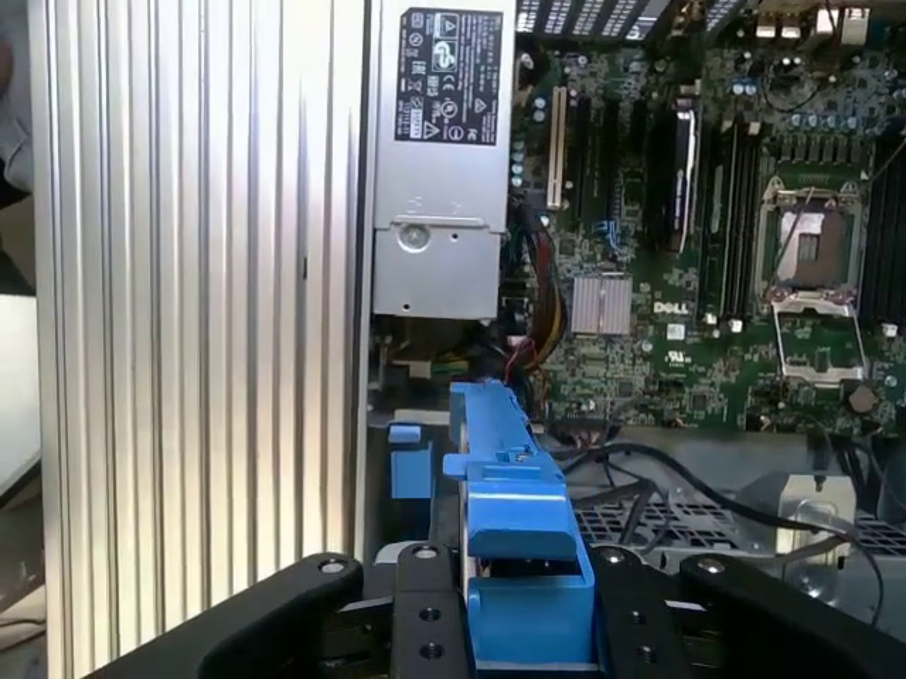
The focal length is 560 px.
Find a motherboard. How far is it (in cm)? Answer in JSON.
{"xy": [722, 211], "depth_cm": 42.3}
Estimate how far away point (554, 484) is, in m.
0.11
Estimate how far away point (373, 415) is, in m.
0.31
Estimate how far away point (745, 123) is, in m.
0.41
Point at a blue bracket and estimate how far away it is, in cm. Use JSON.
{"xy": [530, 618], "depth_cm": 9.8}
